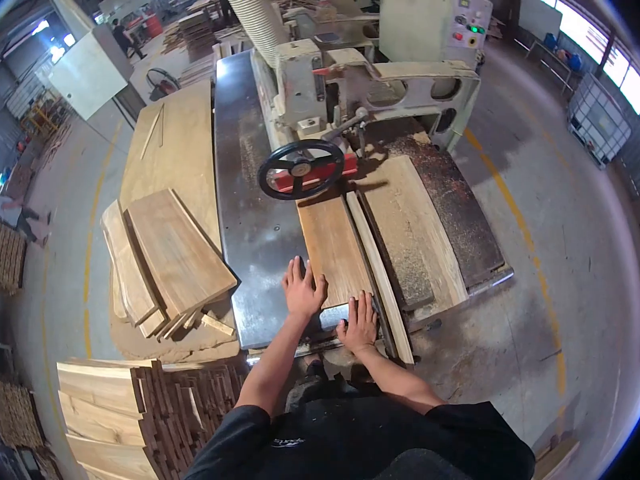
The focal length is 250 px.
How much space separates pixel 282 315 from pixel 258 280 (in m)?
0.124

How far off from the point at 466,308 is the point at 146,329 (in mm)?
1715

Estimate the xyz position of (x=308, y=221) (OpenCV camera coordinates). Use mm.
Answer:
(-34, -54, 736)

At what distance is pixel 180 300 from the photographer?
573mm

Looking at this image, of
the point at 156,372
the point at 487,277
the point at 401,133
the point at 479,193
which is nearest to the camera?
the point at 156,372

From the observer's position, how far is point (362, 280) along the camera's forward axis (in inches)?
26.11

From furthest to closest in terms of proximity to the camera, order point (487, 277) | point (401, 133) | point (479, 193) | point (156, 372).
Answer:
1. point (479, 193)
2. point (401, 133)
3. point (487, 277)
4. point (156, 372)

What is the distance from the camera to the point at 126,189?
0.894 m

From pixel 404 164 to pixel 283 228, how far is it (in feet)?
1.540

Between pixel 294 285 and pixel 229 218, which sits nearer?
pixel 294 285

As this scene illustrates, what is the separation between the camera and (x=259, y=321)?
26.06 inches

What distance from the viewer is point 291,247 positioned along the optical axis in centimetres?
73.0

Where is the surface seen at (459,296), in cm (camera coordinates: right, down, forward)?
(41.8, 16.5, 63.4)

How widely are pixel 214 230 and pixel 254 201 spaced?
6.86 inches

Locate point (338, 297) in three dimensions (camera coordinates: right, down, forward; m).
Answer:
(0.050, 0.155, 0.655)

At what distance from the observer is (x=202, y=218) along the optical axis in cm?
80.2

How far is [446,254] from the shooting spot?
677 mm

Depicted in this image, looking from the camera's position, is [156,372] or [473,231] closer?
[156,372]

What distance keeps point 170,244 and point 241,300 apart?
29.8cm

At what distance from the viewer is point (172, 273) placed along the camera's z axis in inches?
24.53

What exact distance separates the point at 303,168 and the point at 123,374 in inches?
29.13

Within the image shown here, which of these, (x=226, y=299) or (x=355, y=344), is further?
(x=226, y=299)

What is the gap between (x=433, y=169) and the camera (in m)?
0.805
